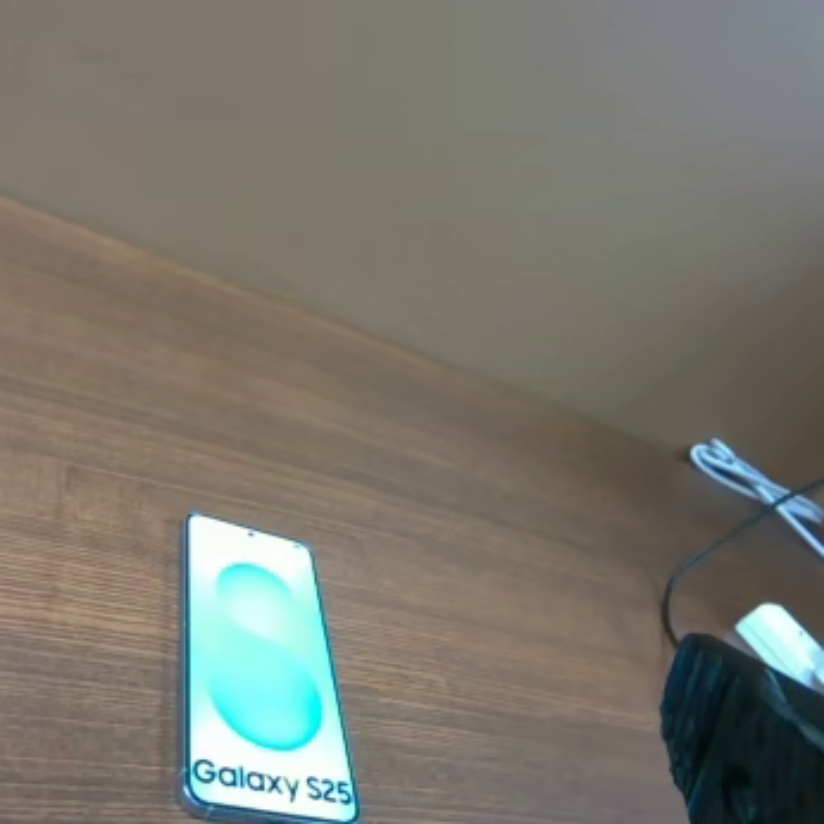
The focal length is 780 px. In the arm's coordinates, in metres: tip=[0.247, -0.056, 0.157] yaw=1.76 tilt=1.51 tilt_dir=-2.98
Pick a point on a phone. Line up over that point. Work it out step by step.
Phone: at (267, 772)
Where the gripper would land: below the image
Offset right in the image ≈ 0.075 m
Offset up in the image ≈ 0.110 m
Image right, in the arm's axes = (cos(yaw), sin(yaw)) = (cos(1.76), sin(1.76)) = (-0.188, 0.982)
Image up, in the arm's axes = (-sin(yaw), cos(yaw)) = (-0.982, -0.188)
Move = offset right * image right + offset up * image up = 0.075 * (-0.188, 0.982) + 0.110 * (-0.982, -0.188) = (-0.122, 0.053) m
Goal = tip + move = (0.247, -0.056) + (-0.122, 0.053) = (0.125, -0.003) m
Length of the move = sqrt((-0.122)^2 + 0.053^2) = 0.133 m
Lined up before moving (within 0.02 m)? 0.133 >= 0.02, so no
